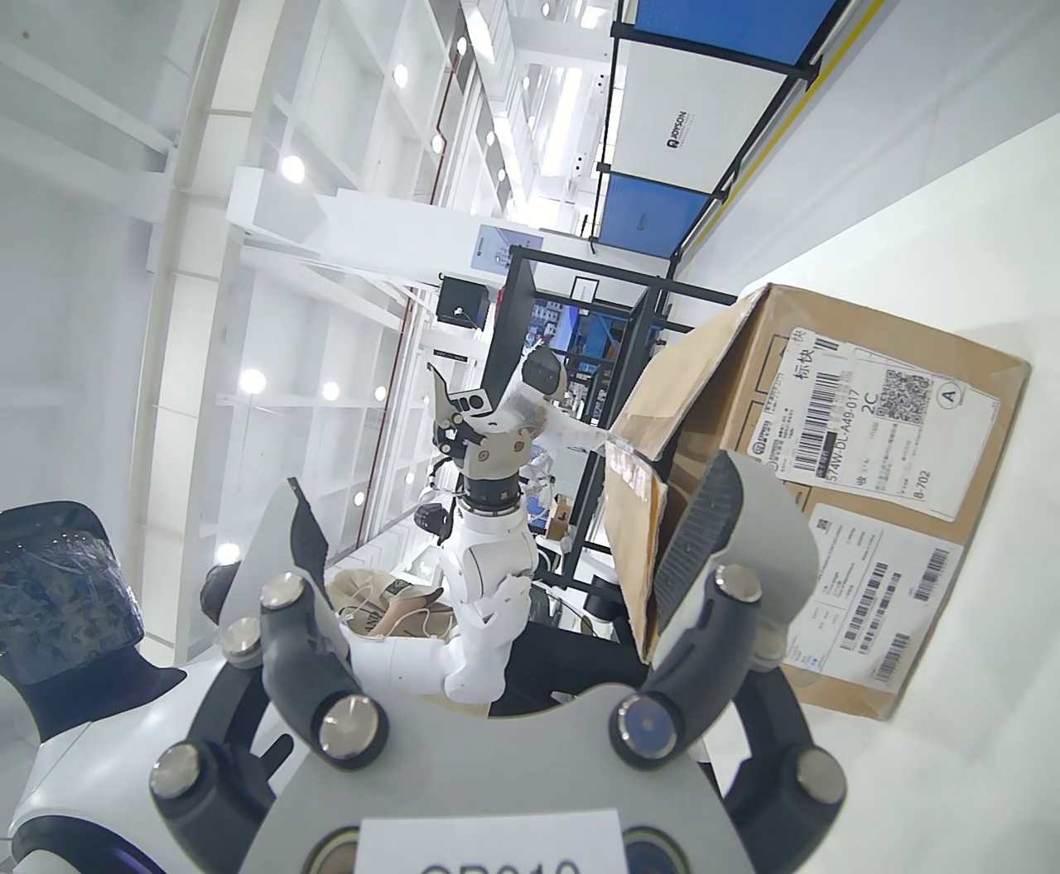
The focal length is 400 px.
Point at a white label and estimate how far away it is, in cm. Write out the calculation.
Location: (855, 420)
Edge pixels: (851, 493), (897, 361)
Span in pixels = sqrt((897 - 851)^2 + (493 - 361)^2) = 140 px
True span ≈ 7.8 cm
Distance = focal length * true span / span in pixels = 400 * 7.8 / 140 = 22.3 cm
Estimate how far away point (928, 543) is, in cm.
21.2
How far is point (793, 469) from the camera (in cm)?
22.0
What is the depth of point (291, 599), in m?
0.071
